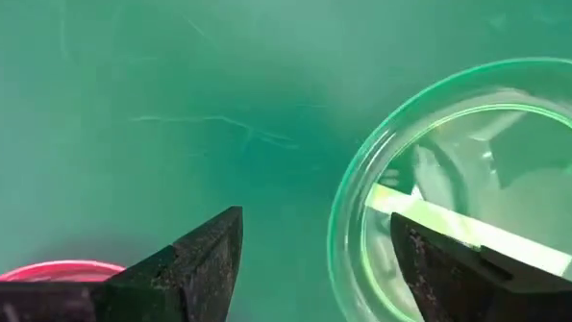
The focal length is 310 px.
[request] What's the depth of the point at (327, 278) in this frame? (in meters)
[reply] 0.152 meters
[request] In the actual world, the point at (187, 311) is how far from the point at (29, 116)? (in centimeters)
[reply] 13.4 centimeters
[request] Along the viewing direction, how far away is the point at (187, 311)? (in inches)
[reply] 2.5 inches
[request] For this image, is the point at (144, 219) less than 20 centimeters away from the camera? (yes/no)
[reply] yes
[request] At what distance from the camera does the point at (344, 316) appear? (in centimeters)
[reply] 15.7 centimeters
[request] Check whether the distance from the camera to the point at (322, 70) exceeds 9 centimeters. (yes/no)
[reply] yes
